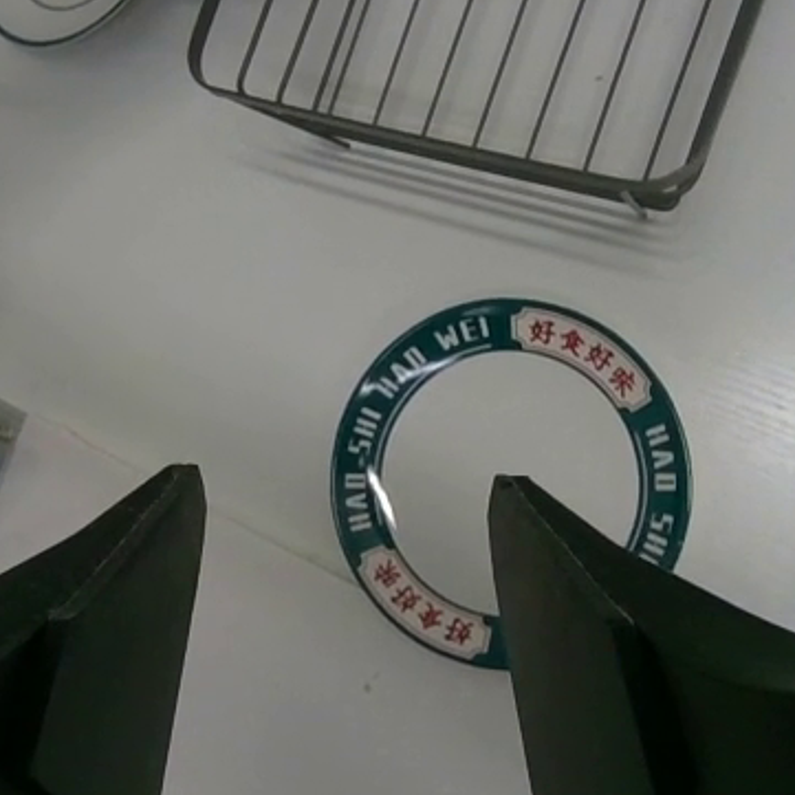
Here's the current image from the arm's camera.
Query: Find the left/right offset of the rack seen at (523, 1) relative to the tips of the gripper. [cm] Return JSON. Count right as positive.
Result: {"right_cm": 9.8}
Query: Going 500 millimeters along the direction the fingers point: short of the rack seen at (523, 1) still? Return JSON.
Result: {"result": false}
